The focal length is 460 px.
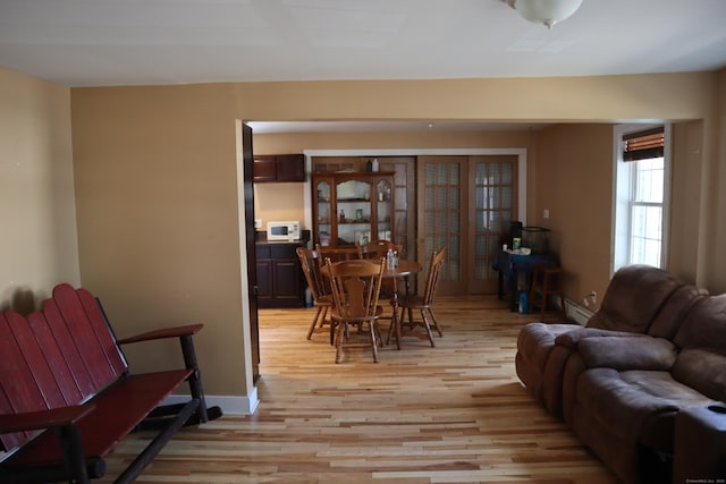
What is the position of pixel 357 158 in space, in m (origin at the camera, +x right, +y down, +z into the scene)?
(-0.07, -1.21, 6.63)

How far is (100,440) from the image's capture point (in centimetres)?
213

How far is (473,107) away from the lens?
3160 mm

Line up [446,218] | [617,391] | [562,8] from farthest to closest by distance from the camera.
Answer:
[446,218], [617,391], [562,8]

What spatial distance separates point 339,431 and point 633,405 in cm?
173

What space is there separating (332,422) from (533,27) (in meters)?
2.66

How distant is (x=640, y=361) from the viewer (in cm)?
281

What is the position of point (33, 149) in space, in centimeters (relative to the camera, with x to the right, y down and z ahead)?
(-204, -57, 284)

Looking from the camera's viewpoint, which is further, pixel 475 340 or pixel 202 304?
pixel 475 340

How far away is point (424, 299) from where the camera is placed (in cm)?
476

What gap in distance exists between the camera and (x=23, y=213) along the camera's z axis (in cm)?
275

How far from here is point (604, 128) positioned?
4559 mm

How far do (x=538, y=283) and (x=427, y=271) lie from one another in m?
1.55

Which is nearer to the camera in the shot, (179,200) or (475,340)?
(179,200)

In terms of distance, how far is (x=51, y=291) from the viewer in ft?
9.80

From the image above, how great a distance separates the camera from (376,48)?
8.20ft

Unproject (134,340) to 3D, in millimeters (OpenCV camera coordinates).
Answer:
(-1415, 611, 2844)

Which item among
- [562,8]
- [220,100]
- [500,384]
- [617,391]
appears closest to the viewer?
[562,8]

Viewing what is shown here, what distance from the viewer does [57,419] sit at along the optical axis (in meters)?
1.85

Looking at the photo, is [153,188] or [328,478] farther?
[153,188]

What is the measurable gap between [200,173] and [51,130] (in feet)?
3.13

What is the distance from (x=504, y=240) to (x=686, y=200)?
11.2 feet

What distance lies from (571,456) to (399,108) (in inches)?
95.7
